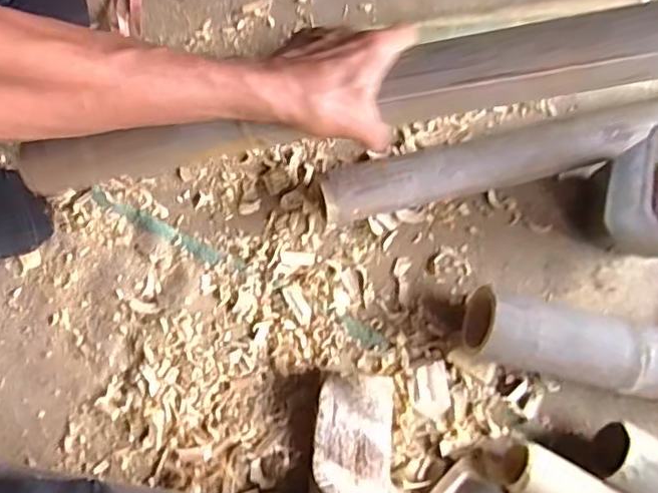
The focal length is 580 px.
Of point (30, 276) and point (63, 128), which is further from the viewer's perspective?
point (30, 276)

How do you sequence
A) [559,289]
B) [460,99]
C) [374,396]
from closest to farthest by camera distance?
[460,99], [374,396], [559,289]

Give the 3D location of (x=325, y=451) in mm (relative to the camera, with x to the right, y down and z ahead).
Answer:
(-6, 195, 580)

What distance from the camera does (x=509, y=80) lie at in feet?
1.47

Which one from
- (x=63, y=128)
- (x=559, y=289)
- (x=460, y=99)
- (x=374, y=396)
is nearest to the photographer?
(x=63, y=128)

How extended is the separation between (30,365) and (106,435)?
0.338 feet

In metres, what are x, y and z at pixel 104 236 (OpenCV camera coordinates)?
(-0.236, -0.010, 0.592)

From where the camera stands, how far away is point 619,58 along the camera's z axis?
43.4 cm

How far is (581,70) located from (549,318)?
0.25 metres

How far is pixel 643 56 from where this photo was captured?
43.4cm

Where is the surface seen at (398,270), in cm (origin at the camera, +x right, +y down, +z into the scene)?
(7.3, 2.3, 64.3)

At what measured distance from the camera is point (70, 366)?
56.9cm

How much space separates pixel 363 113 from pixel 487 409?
1.153 ft

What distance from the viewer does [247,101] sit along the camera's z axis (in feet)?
1.28

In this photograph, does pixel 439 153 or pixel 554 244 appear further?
pixel 554 244

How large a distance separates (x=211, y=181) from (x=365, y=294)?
0.673ft

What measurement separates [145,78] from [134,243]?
0.924 feet

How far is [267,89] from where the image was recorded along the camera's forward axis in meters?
0.39

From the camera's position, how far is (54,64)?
0.31 meters

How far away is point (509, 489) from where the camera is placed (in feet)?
1.95

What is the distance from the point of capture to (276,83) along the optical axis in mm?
395

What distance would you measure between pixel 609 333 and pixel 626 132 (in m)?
0.21

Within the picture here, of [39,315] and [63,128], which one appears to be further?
[39,315]
